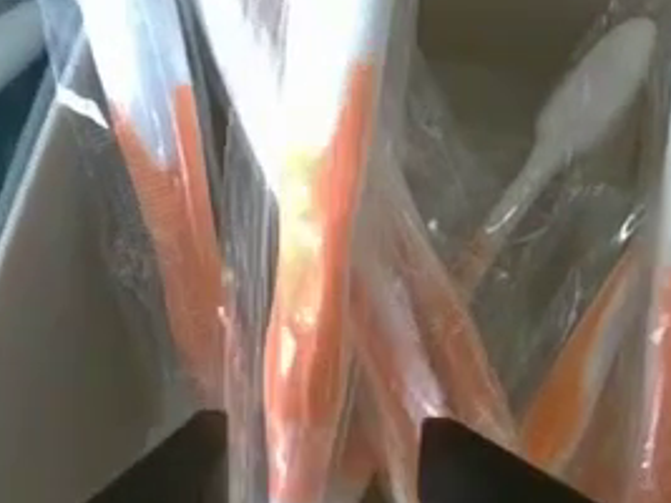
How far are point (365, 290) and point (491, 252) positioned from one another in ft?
0.15

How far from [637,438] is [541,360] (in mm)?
25

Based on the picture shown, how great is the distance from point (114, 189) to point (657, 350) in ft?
0.28

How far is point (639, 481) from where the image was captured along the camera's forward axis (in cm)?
12.3

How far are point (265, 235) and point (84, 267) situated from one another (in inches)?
1.37

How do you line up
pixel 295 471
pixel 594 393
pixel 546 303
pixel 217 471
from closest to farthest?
pixel 217 471 → pixel 295 471 → pixel 594 393 → pixel 546 303

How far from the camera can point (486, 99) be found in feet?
0.55

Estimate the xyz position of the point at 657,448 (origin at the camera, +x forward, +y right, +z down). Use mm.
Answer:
(122, 47, 29)

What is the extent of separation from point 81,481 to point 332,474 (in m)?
0.06

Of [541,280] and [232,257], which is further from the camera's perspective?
[541,280]

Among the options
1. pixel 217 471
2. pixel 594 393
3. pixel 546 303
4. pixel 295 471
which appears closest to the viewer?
pixel 217 471

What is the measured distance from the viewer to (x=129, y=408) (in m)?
0.15

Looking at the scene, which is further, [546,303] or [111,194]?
[546,303]

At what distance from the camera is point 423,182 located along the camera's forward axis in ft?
0.50

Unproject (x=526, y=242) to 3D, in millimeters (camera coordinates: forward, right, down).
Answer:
(157, 35, -1)

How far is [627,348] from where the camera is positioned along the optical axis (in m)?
0.13

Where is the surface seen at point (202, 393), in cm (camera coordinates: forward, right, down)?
(12.7, -2.1, 2.3)

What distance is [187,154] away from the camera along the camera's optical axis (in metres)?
0.12

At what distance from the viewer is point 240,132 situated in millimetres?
121

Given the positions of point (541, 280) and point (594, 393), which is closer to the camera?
point (594, 393)

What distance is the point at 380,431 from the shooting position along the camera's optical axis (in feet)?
0.39

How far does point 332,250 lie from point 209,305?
2.5 centimetres

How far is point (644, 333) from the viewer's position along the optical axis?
125 mm
